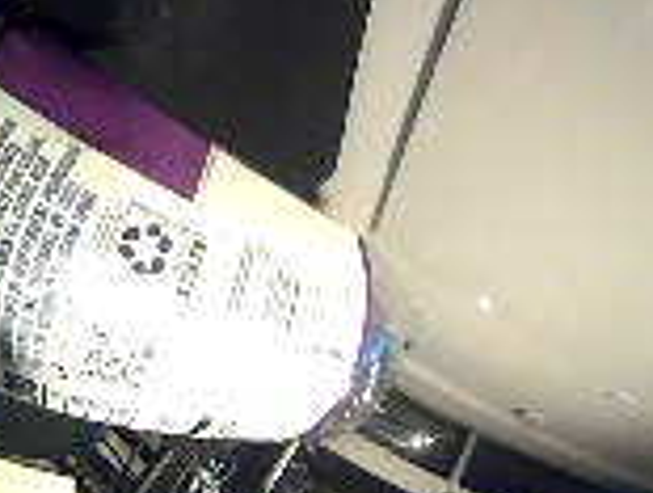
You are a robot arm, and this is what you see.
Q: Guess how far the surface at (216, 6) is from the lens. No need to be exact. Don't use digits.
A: Three hundred fifteen millimetres.
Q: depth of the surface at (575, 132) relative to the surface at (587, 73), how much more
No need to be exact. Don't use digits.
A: Eighty-nine millimetres.
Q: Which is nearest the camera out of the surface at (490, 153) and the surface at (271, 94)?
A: The surface at (271, 94).
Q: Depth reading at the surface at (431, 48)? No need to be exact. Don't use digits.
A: Five hundred seventy-two millimetres.
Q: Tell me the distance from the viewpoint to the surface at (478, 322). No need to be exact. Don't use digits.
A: One thousand one hundred sixty-three millimetres.
